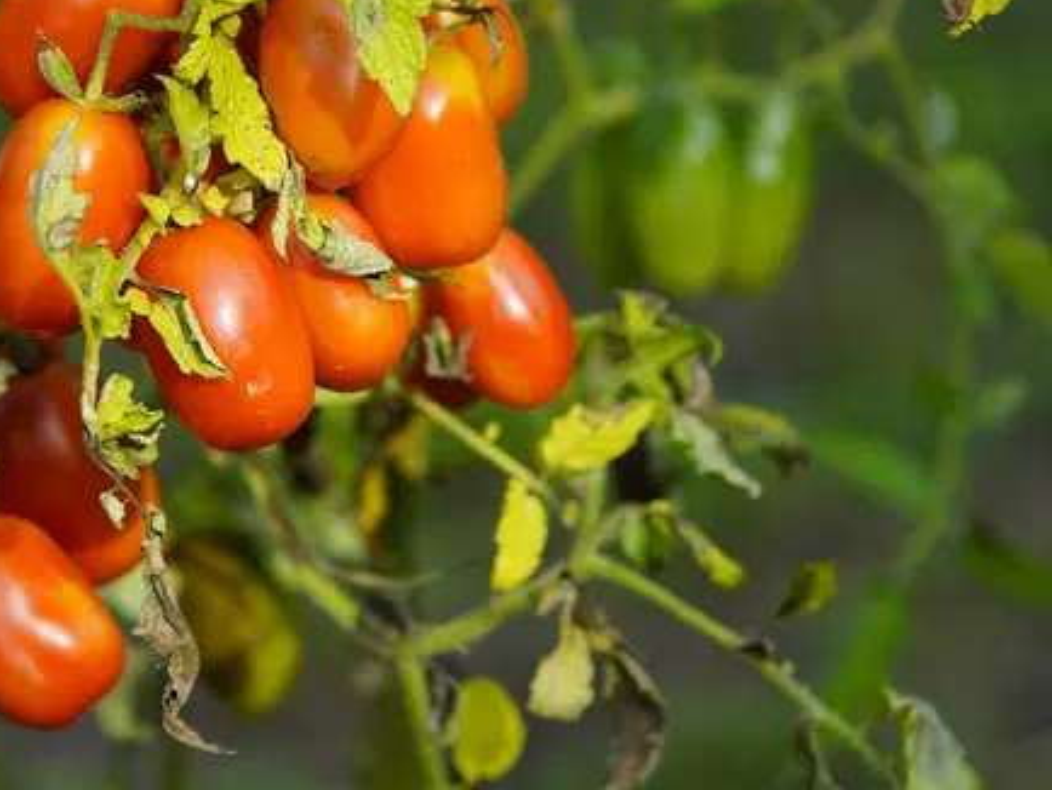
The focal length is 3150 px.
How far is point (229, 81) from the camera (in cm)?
75.9
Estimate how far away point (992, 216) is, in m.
1.256
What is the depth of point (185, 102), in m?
0.755
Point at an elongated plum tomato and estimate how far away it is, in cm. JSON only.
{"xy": [10, 212], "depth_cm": 78.1}
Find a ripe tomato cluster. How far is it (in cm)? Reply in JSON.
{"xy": [233, 284], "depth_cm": 76.4}
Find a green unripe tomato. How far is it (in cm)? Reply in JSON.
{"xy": [679, 192], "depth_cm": 120.5}
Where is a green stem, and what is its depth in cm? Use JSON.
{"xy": [745, 653], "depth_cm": 91.4}
